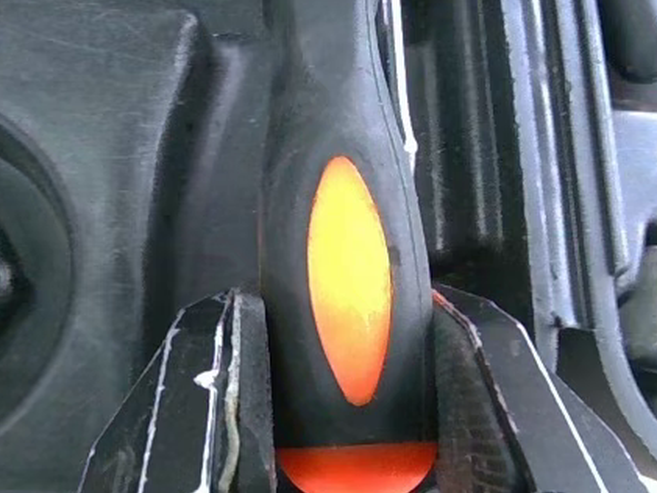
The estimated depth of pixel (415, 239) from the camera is 9 cm.
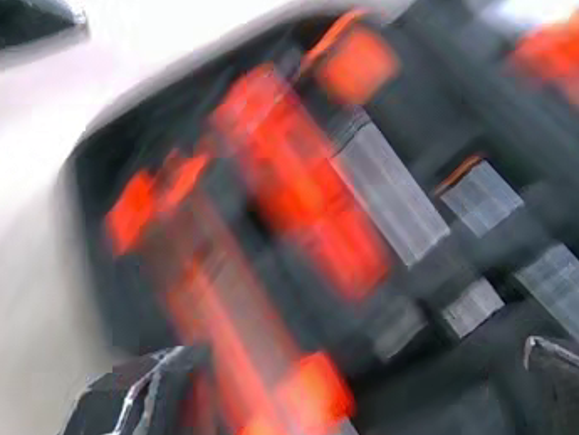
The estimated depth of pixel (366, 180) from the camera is 21 cm.
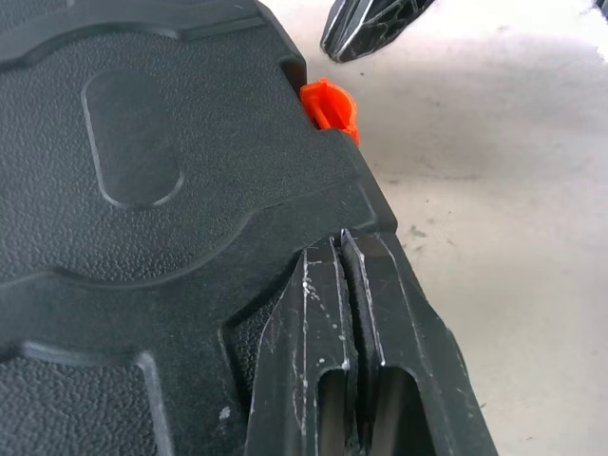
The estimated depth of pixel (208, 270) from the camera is 9 cm.
